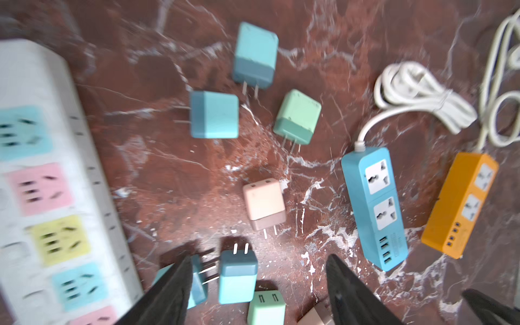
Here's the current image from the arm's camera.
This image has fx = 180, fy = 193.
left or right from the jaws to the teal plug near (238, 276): left
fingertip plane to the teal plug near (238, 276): 2.4 inches
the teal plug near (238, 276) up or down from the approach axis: down
